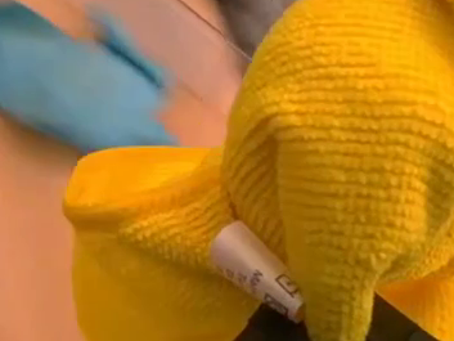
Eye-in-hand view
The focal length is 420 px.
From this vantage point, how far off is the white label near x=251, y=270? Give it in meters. Around 0.081 meters
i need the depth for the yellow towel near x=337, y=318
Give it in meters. Around 0.074 meters
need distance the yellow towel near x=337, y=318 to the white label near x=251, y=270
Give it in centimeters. Around 1.9 centimeters
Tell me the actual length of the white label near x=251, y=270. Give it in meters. Around 0.023 meters
